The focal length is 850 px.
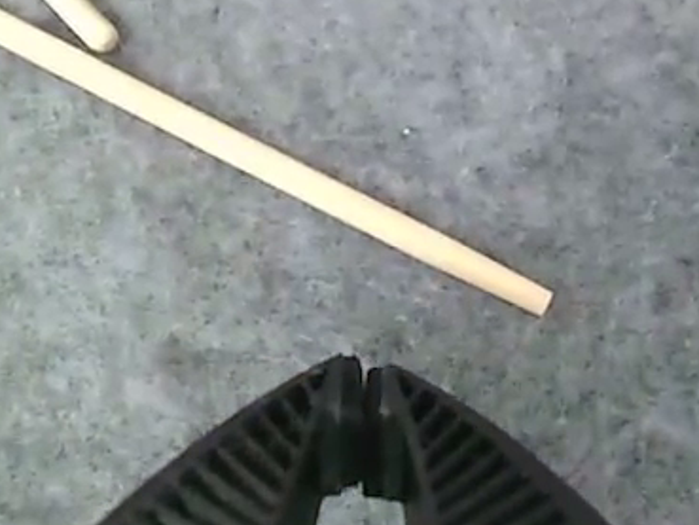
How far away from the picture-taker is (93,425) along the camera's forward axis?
0.478ft

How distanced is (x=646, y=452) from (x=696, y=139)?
0.05 metres

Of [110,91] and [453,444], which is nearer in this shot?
[453,444]

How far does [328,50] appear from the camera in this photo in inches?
5.89

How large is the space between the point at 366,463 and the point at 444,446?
0.02 m

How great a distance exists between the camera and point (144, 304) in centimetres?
14.7

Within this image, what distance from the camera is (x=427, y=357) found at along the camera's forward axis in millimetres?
141

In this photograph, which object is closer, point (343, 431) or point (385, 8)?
point (343, 431)

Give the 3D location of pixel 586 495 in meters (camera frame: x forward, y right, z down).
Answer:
(0.135, 0.038, 0.038)

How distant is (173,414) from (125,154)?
0.04 metres

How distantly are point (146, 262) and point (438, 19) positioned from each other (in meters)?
0.07

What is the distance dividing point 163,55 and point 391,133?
4.2cm

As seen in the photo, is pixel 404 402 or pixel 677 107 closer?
pixel 404 402

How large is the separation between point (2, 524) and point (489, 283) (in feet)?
0.29

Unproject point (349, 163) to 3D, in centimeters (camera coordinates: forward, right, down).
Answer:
(14.6, 0.0, -1.7)

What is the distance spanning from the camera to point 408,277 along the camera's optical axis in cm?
14.3

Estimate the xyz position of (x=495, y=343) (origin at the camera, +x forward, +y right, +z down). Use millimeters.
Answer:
(140, 24, 14)

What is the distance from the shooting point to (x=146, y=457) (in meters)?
0.14

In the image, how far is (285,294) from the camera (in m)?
0.14

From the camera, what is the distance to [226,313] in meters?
0.15

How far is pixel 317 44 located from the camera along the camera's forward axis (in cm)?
15.0
